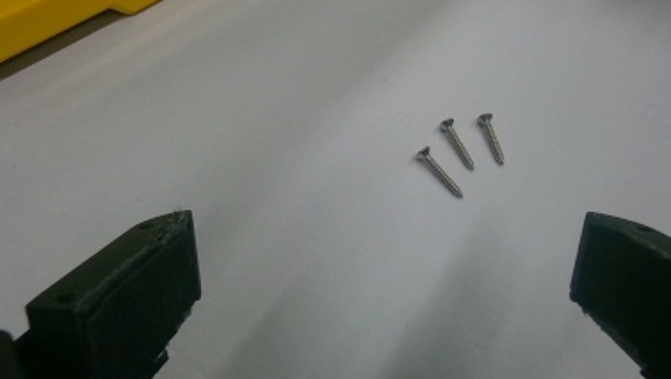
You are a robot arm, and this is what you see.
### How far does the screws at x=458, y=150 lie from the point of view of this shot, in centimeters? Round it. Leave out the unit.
17

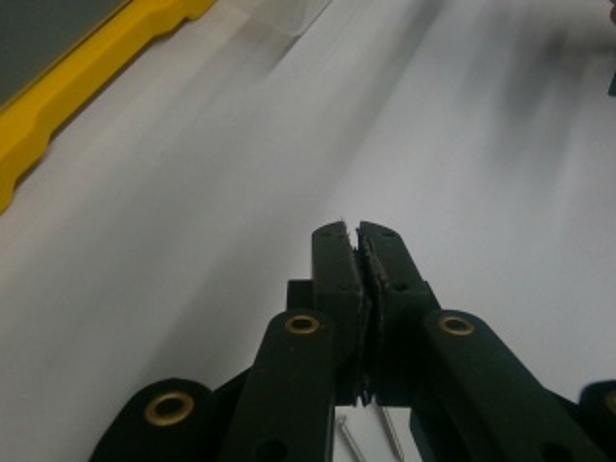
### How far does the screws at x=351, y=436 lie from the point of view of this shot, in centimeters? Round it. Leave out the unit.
16

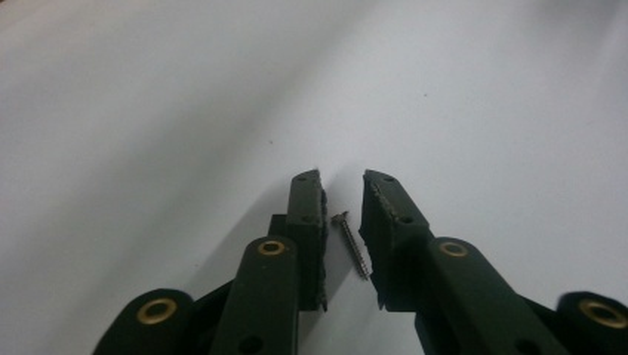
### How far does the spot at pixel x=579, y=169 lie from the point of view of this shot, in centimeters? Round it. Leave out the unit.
14

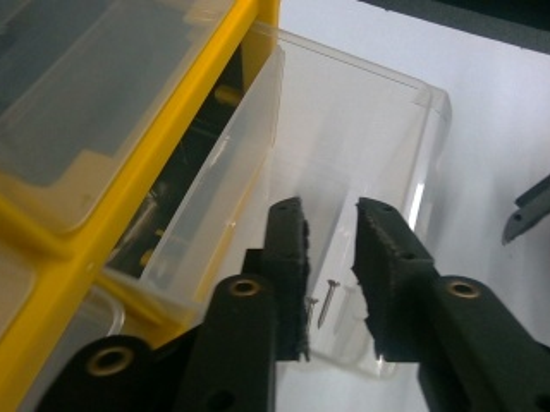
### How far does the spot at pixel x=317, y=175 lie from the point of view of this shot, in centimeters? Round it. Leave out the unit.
25

